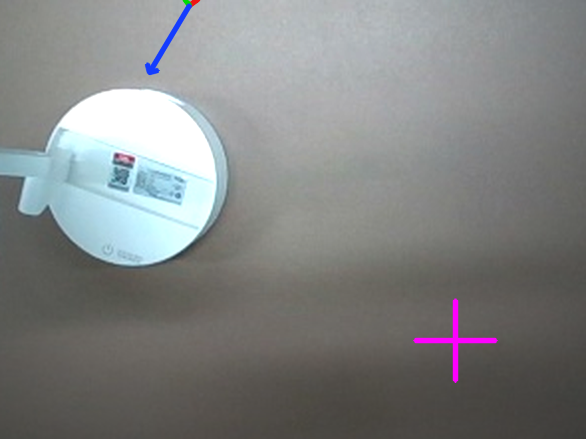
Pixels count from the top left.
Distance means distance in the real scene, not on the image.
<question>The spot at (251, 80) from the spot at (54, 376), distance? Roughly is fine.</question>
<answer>10 inches</answer>
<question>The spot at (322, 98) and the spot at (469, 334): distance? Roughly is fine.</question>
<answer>8 inches</answer>
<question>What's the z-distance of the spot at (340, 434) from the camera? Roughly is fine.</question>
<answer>22 inches</answer>
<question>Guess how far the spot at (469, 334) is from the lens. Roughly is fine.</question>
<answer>21 inches</answer>
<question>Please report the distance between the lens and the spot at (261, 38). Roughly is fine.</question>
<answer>20 inches</answer>
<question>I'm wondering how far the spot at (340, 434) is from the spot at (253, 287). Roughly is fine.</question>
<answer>5 inches</answer>
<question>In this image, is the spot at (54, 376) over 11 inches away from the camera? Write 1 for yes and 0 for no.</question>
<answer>1</answer>
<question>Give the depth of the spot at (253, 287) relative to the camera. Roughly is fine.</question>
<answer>22 inches</answer>
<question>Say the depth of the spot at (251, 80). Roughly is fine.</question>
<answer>21 inches</answer>
